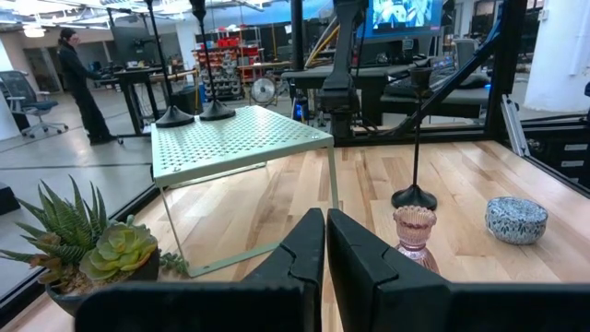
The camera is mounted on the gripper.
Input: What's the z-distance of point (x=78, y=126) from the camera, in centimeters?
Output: Roughly 399.1 cm.
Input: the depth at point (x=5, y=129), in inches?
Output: Roughly 141.1 in.
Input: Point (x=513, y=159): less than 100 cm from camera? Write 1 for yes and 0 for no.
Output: 1
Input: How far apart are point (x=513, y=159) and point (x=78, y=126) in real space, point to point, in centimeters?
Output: Roughly 482.6 cm.
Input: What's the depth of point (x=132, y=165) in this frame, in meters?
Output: Roughly 2.663 m.
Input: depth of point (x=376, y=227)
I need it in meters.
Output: Roughly 0.454 m.
